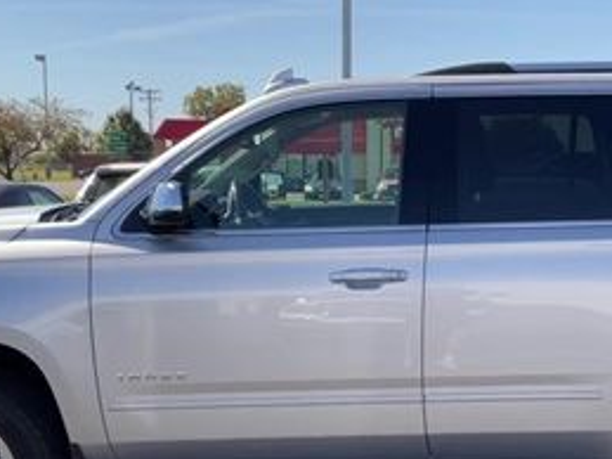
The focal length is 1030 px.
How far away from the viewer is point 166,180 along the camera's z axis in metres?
4.18

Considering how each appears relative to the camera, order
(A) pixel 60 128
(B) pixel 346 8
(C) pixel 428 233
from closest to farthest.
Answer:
(C) pixel 428 233
(B) pixel 346 8
(A) pixel 60 128

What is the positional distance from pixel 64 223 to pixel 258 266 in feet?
2.77

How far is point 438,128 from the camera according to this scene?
421cm

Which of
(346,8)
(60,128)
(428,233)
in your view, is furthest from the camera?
(60,128)

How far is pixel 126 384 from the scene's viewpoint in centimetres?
409

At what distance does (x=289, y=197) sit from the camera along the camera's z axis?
4297 millimetres

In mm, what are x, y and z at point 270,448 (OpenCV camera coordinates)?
(-144, 871, 4092)

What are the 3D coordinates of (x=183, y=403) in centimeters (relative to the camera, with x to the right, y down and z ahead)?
(-48, 68, 408)

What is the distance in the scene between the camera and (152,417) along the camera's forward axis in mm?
4097

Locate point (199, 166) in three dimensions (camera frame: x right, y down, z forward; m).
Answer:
(-0.42, -0.24, 4.27)

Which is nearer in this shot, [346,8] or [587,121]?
[587,121]

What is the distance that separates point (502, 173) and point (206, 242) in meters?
1.21

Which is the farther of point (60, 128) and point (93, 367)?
point (60, 128)

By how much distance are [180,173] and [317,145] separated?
1.88ft

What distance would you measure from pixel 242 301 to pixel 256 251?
0.67 ft

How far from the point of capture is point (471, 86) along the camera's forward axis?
4293mm

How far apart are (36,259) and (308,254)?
105cm

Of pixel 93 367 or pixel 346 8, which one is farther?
pixel 346 8

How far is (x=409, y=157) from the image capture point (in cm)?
420

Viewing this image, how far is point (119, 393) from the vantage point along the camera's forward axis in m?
4.10

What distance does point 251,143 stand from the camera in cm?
432

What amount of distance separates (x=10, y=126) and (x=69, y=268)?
5750 centimetres
